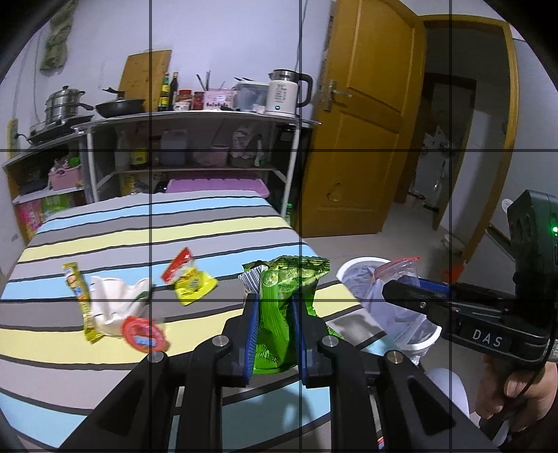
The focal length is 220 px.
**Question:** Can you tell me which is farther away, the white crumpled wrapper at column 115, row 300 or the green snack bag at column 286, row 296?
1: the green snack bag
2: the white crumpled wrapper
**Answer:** 2

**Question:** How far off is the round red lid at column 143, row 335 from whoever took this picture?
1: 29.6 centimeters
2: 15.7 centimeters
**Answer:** 2

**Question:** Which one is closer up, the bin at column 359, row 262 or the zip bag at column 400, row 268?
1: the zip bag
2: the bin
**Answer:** 1

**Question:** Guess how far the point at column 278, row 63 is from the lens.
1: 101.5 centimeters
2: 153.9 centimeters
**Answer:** 1

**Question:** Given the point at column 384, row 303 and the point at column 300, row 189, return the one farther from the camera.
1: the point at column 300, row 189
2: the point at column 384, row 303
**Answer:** 1

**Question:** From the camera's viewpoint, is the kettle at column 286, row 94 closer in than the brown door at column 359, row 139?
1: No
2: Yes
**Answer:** 2

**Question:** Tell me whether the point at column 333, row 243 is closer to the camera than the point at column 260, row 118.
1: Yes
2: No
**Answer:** 2

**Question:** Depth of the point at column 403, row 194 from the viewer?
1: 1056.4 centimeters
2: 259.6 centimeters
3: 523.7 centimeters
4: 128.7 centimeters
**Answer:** 2

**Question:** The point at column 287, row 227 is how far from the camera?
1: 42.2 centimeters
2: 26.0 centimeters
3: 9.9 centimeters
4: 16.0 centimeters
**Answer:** 1

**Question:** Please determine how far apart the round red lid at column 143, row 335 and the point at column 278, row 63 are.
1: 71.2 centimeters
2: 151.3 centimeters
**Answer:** 2

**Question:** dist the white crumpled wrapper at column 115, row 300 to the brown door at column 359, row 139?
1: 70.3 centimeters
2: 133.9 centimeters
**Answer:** 2

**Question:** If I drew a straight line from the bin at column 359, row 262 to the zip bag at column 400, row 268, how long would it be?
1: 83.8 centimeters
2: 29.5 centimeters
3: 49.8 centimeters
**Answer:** 2

